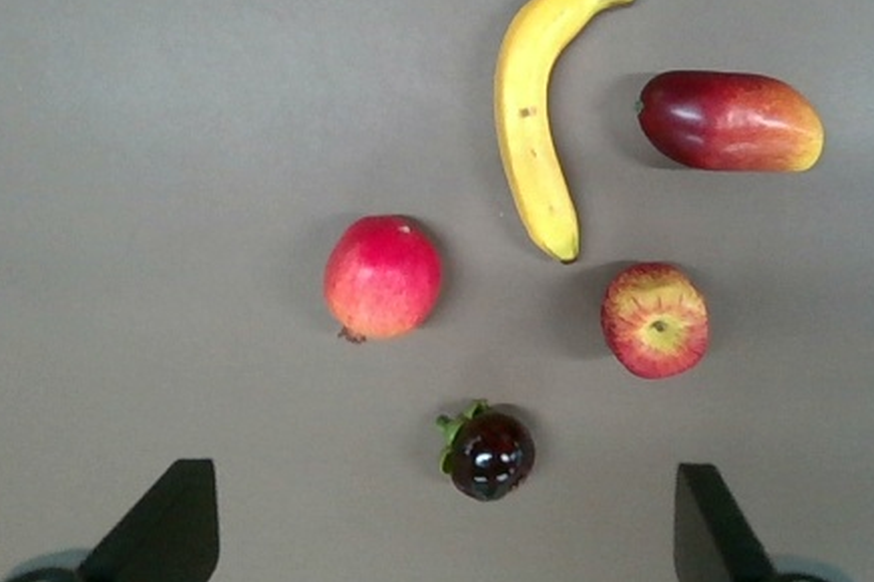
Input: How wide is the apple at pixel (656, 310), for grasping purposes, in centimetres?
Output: 6.7cm.
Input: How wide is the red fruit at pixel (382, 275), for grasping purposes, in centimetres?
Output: 7.4cm.
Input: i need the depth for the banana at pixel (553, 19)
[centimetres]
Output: 50.0cm.
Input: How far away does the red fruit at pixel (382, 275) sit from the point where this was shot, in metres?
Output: 0.488m.
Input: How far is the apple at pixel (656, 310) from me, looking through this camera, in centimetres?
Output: 49.0cm.
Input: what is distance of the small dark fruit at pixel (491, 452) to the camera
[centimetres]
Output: 52.3cm.
